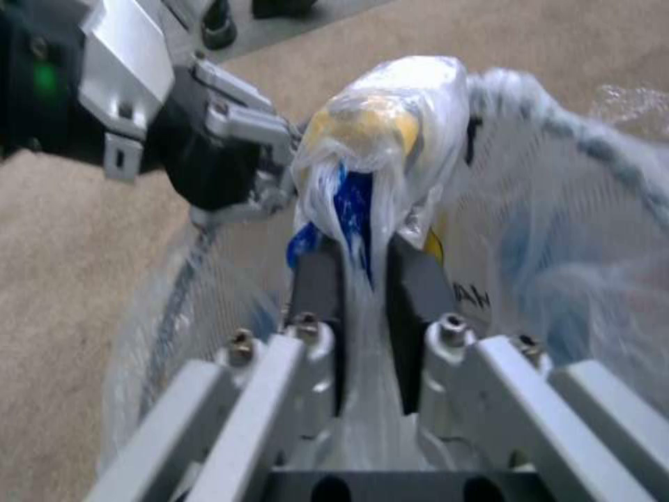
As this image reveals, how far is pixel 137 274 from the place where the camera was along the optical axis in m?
0.672

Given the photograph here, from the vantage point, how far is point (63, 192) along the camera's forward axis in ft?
2.788

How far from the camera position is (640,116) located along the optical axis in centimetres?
57.3

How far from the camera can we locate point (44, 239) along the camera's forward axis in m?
0.767

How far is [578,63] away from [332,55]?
1.908ft

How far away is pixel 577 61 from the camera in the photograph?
71.0 centimetres

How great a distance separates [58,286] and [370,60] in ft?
2.697

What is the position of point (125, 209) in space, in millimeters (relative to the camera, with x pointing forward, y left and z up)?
(788, 498, 71)

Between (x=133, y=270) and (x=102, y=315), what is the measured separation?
8.4 cm

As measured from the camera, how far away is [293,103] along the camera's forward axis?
84.2 centimetres

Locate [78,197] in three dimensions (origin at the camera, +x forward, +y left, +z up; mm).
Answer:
(831, 646, 97)

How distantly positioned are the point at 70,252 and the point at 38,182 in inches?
11.30

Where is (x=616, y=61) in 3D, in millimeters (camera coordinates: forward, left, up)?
(686, -585, 293)

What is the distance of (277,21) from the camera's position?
109.2cm

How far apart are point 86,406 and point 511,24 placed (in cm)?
107.4

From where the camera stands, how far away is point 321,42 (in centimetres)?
96.8

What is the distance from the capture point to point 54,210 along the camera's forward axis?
0.821m

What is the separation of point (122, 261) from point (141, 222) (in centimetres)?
8.4
